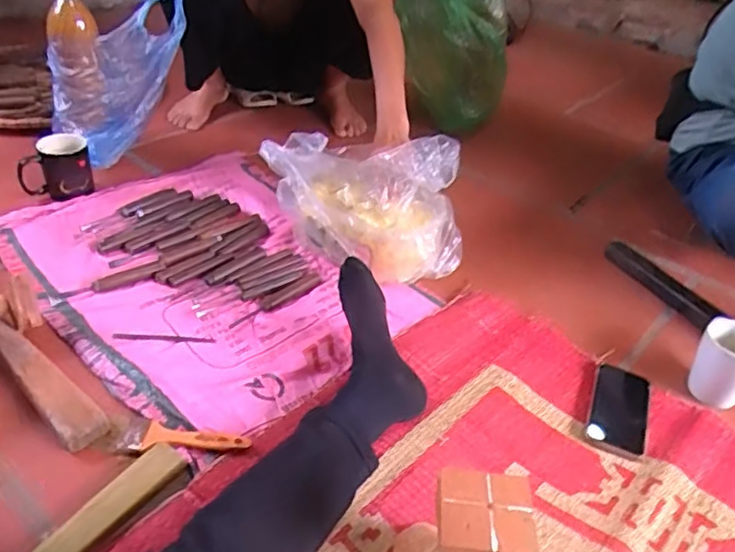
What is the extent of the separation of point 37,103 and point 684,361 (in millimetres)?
1278

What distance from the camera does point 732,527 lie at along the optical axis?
2.291 feet

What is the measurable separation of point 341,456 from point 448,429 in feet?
0.525

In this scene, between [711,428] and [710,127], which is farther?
[710,127]

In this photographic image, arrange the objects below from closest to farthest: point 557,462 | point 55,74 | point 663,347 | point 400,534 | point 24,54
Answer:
point 400,534 < point 557,462 < point 663,347 < point 55,74 < point 24,54

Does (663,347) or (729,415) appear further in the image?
(663,347)

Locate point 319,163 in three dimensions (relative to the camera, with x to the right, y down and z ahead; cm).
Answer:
(-7.8, -18.3, 101.3)

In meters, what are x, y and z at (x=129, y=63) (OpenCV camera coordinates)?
(-0.407, -0.363, 1.063)

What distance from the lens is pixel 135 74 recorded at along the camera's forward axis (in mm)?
1095

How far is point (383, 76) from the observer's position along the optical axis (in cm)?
101.6

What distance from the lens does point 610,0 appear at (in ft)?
7.302

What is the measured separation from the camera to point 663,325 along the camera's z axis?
0.975 meters

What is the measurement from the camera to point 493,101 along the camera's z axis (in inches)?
55.46

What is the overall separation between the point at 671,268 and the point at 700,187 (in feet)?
0.497

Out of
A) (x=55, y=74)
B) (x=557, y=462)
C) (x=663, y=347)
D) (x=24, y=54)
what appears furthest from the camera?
(x=24, y=54)

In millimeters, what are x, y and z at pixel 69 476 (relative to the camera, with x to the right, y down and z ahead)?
(-325, 218, 676)

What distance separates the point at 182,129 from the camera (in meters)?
1.335

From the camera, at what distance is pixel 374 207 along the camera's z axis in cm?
93.5

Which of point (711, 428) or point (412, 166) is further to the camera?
point (412, 166)

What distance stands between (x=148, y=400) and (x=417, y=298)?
42.4 centimetres

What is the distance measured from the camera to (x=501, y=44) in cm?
134.9

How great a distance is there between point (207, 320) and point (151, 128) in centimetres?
63.1

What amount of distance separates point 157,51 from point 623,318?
90.8cm
